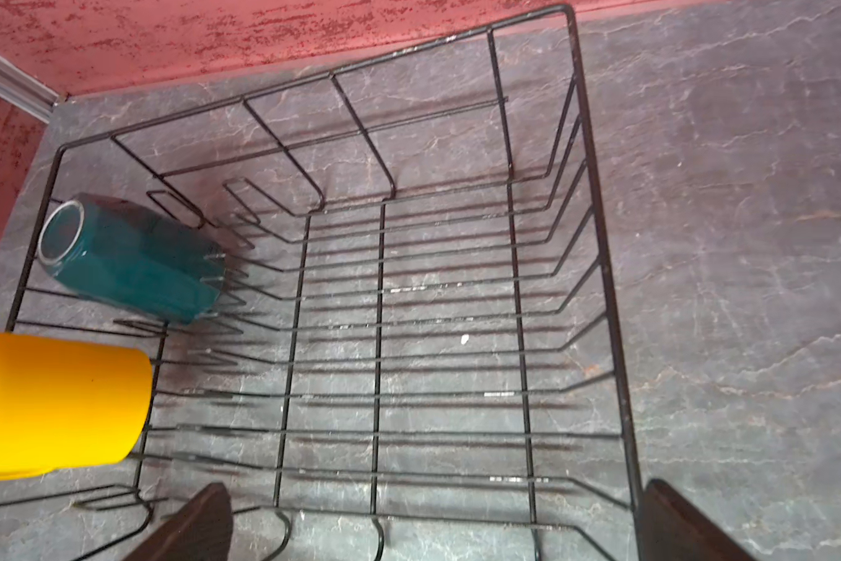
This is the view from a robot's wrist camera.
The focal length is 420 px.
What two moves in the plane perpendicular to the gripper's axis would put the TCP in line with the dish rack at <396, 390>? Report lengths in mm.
Left by 28 millimetres, down by 142 millimetres
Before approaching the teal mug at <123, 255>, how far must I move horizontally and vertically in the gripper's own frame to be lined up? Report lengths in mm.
Left by 227 millimetres, down by 39 millimetres
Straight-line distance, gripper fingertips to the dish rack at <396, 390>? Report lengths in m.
Approximately 0.246 metres
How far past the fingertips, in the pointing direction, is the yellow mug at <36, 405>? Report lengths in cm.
Approximately 13.0 centimetres
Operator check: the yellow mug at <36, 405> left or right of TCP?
Left
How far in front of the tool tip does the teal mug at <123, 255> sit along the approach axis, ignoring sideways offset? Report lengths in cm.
Approximately 21.5 centimetres
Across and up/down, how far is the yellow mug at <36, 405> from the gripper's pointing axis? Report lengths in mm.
Left by 243 millimetres, down by 95 millimetres
